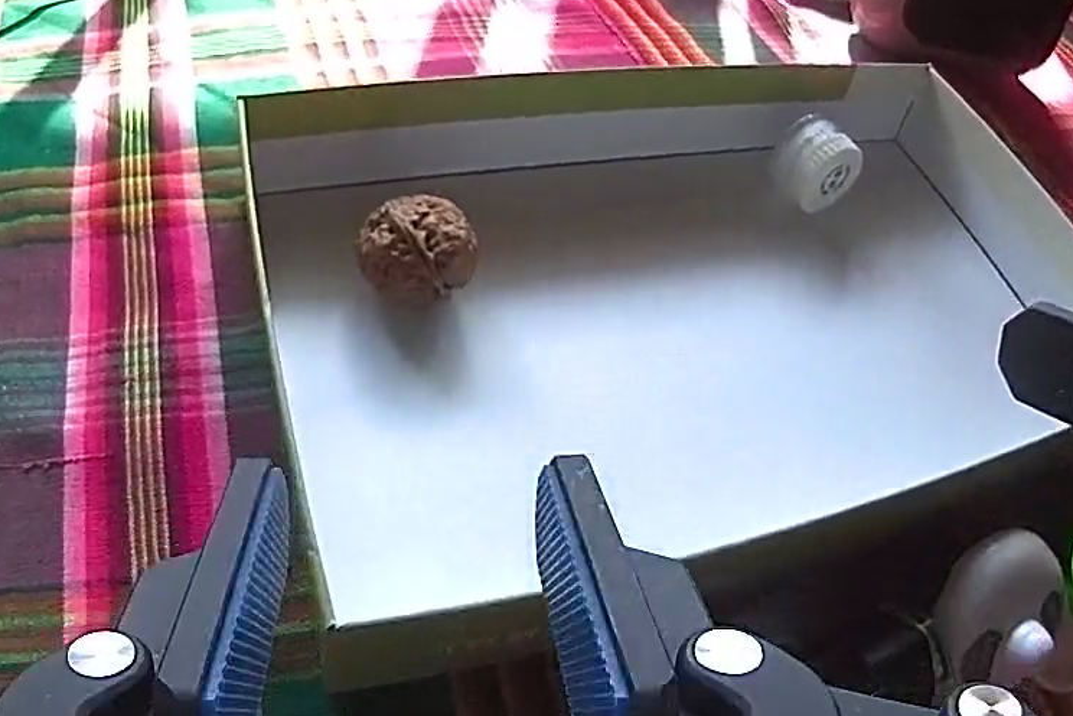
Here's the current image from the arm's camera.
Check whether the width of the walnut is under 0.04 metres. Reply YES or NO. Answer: YES
